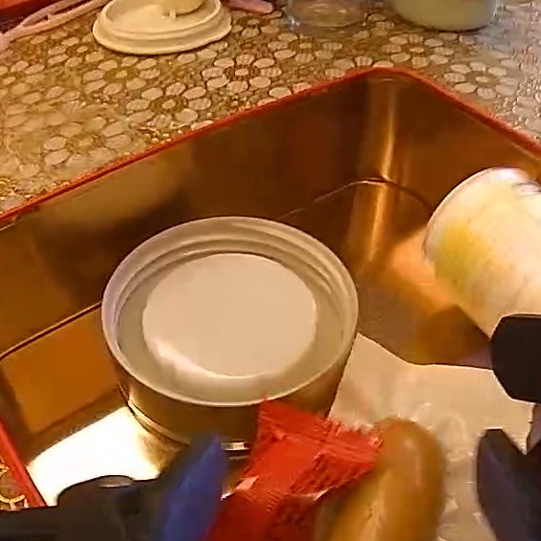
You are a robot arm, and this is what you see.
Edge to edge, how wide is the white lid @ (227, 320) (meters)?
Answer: roughly 0.052m
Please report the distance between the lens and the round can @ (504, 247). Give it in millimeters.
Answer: roughly 204mm
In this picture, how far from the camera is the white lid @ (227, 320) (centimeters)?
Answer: roughly 21.1cm
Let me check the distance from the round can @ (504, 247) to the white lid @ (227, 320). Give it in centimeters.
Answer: roughly 8.4cm
